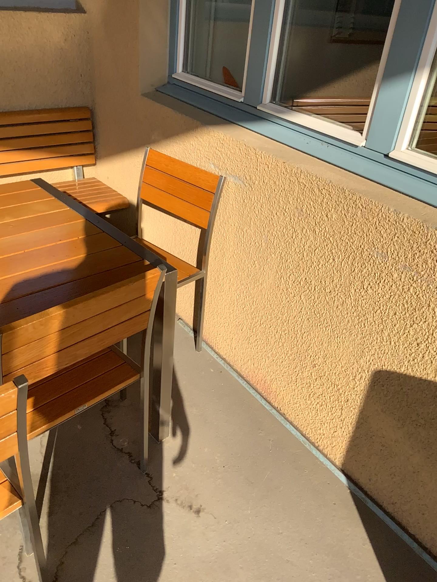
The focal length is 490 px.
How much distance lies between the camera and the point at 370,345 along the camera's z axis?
153cm

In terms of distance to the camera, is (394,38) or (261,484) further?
(261,484)

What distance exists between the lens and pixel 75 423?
187 cm

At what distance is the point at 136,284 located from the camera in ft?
4.05

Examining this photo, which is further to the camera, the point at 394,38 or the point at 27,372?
the point at 394,38

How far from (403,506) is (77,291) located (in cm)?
125

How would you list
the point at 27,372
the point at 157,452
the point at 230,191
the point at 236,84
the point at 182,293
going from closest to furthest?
the point at 27,372, the point at 157,452, the point at 230,191, the point at 182,293, the point at 236,84

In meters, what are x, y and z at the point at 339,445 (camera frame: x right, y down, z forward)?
(0.44, 0.57, 1.77)

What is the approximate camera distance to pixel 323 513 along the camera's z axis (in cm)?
163

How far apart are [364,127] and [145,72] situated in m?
1.21

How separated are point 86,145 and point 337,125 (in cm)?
163

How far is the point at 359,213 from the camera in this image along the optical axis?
143 centimetres

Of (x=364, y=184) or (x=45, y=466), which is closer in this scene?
(x=364, y=184)

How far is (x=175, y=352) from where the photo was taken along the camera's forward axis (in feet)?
7.60

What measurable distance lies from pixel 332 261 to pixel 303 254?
13 cm

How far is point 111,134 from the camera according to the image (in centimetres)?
260

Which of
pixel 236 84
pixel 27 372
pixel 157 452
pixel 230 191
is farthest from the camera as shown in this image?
pixel 236 84

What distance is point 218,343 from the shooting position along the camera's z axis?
2.27m

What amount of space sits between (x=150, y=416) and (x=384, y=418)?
0.81m

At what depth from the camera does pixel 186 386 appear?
6.93ft

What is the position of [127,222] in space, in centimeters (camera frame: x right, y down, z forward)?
(-51, -37, 268)

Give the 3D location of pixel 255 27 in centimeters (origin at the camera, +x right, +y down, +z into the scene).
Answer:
(13, -95, 176)

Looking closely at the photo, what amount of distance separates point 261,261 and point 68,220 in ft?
2.37
